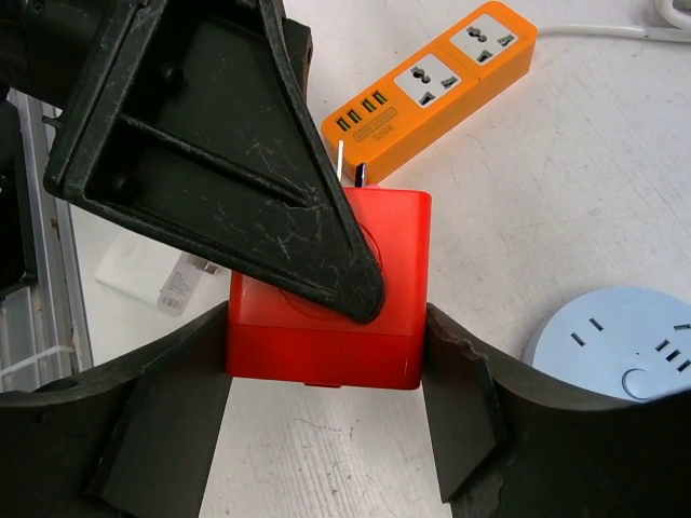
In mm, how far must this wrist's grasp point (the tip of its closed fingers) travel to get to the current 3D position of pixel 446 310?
134

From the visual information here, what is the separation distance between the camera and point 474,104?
29.6 centimetres

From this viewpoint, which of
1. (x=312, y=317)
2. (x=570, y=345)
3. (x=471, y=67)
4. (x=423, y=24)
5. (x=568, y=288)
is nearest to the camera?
(x=312, y=317)

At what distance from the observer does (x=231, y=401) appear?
0.270 m

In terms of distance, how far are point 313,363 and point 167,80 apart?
3.37 inches

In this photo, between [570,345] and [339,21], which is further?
[339,21]

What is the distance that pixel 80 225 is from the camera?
1.116 ft

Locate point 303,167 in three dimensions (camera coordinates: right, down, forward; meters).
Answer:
(-0.011, -0.026, 0.113)

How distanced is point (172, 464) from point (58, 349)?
0.919 ft

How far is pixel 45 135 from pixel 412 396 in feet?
1.297

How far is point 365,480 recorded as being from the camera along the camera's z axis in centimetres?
24.1

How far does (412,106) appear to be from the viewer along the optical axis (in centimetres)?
28.1

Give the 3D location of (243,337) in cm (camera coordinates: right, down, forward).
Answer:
(-3.1, 2.2, 12.7)

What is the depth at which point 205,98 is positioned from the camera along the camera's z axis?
0.363 feet

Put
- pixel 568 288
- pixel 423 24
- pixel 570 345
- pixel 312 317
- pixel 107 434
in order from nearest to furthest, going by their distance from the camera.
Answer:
pixel 107 434 < pixel 312 317 < pixel 570 345 < pixel 568 288 < pixel 423 24

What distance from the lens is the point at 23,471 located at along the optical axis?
0.055 metres

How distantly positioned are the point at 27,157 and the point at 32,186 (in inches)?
1.33

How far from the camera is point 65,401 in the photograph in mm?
61

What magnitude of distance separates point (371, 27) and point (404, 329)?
1.029ft

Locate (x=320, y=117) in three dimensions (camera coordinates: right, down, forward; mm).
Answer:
(-20, -116, 329)

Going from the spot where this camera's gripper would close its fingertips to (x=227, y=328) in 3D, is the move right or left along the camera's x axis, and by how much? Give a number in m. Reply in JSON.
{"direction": "left", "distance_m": 0.030}

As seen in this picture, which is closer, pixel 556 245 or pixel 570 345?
pixel 570 345

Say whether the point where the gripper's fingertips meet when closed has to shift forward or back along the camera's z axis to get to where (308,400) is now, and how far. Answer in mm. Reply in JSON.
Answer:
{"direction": "forward", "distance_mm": 112}

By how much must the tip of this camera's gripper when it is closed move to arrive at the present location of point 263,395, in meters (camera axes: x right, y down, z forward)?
(-0.046, 0.066, 0.118)

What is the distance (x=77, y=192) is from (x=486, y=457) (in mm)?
104

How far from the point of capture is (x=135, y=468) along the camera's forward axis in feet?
0.250

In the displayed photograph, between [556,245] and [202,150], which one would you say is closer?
[202,150]
